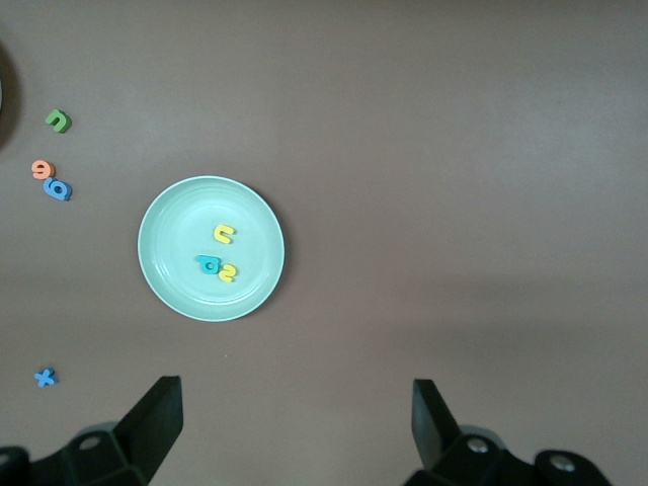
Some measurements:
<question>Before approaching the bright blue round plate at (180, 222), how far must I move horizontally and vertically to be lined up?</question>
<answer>left 187 mm, up 47 mm</answer>
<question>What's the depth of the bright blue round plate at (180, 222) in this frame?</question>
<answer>roughly 541 mm</answer>
